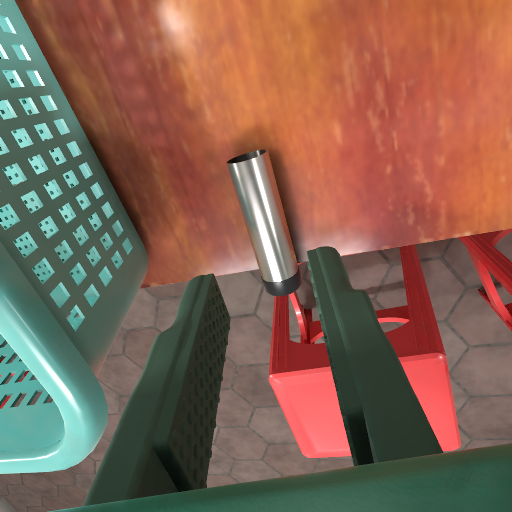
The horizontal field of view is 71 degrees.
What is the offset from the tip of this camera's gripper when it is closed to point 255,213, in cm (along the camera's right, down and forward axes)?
(-0.5, -2.8, 4.0)

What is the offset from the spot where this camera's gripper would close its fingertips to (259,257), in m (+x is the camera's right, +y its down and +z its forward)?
(-0.002, -0.005, 0.055)

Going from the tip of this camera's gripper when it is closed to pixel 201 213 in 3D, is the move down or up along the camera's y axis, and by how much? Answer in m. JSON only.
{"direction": "up", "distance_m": 0.032}

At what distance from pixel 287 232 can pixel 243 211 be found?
27mm

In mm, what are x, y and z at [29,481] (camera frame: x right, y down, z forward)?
(-1272, 1267, 2007)

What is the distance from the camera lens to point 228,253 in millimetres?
228

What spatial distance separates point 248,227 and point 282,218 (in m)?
0.019

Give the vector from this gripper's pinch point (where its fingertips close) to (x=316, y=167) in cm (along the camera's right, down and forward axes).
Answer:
(2.8, -5.4, 4.6)

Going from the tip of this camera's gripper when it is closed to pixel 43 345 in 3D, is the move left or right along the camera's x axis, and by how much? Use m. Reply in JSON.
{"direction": "left", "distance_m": 0.077}

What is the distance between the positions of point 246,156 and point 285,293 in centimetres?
8.0

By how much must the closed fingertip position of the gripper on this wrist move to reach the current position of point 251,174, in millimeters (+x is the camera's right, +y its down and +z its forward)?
(-7, -46, 31)

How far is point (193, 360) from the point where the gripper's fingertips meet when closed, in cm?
6.1

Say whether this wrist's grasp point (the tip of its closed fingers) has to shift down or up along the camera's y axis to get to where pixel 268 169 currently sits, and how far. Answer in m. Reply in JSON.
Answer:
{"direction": "up", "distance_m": 0.050}

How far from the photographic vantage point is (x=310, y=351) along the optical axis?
1.973 ft

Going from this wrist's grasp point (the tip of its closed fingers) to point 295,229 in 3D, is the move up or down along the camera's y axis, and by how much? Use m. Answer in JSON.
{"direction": "up", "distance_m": 0.022}

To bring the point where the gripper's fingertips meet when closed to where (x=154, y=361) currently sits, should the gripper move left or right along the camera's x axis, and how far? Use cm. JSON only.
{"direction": "left", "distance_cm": 3.1}

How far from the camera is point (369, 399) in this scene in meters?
0.065

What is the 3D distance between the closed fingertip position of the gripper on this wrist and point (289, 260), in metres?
0.057

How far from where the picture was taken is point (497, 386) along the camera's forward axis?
1132 millimetres

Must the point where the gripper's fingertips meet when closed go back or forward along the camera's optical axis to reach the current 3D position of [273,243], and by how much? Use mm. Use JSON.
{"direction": "forward", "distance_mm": 48}
